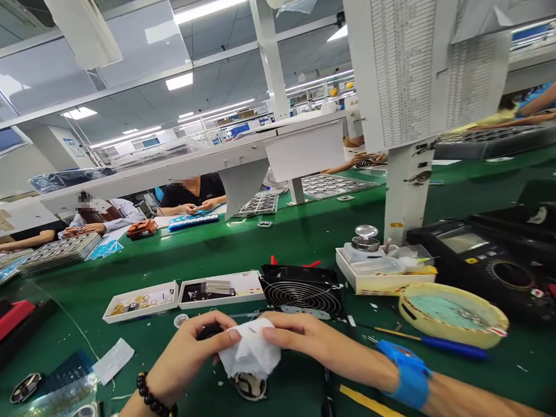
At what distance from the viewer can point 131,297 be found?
368 mm

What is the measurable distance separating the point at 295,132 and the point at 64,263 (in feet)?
3.834

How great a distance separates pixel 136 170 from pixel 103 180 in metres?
0.067

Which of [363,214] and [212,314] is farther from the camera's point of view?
[363,214]

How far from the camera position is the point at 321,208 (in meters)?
0.942

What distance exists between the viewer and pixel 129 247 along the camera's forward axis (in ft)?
2.791

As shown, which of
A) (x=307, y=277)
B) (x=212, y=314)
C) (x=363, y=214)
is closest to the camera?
(x=212, y=314)

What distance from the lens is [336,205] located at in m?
0.942

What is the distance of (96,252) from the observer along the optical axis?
0.645m

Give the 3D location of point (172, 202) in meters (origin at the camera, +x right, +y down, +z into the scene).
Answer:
(-0.657, -0.049, 1.025)

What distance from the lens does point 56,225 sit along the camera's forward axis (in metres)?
0.884

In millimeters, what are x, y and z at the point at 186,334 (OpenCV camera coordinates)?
(-118, 230, 221)

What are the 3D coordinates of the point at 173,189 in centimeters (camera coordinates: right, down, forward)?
(-63.3, -16.8, 100.2)

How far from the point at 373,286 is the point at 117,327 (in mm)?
550

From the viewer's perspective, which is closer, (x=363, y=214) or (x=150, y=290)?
(x=150, y=290)

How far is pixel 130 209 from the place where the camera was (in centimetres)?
102.1

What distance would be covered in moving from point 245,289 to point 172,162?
16.18 inches

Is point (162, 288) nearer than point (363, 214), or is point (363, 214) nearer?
point (162, 288)

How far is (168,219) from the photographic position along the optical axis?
915 millimetres

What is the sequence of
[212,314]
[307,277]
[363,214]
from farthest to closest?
[363,214], [307,277], [212,314]

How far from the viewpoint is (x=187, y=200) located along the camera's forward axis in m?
1.067

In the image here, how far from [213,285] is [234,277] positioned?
0.061 m

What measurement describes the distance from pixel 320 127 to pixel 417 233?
0.294 meters
